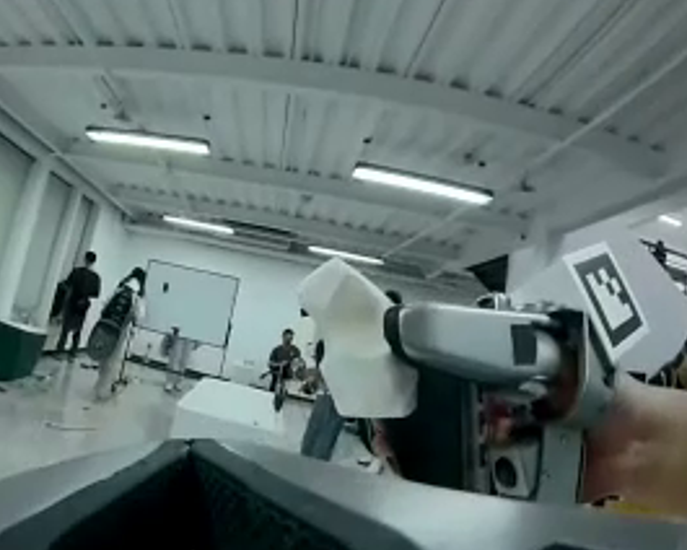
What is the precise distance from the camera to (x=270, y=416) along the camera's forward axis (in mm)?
2892

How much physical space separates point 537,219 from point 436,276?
1413 mm

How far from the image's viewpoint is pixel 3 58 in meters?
1.965

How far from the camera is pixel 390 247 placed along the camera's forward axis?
4912mm

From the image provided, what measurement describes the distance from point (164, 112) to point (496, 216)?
3.661 m

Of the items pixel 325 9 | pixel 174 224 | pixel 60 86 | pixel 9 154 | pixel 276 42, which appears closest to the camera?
pixel 325 9

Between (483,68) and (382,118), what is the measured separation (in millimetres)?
898

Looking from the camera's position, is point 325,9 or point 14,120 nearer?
point 325,9

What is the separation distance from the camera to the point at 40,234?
12.091 feet

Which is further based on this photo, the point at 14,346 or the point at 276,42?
the point at 14,346

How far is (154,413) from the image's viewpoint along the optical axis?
3.727m

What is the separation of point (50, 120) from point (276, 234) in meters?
2.976

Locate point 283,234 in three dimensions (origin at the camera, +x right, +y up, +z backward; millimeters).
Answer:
(-693, 481, -4692)

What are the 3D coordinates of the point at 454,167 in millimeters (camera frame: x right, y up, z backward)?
(1047, 958, -3707)

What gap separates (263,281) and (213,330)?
83.3 centimetres

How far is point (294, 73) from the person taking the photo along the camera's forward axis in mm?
2345

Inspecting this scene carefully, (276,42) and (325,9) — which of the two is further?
(276,42)

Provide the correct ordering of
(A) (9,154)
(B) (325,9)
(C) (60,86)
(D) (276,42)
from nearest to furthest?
(B) (325,9) → (D) (276,42) → (C) (60,86) → (A) (9,154)

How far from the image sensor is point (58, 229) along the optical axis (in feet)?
12.755

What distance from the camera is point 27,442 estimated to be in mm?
1991

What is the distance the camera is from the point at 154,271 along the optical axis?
4.200 meters

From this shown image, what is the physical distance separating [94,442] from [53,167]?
3.345 metres

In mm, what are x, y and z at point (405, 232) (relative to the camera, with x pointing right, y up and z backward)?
(748, 503, -4903)
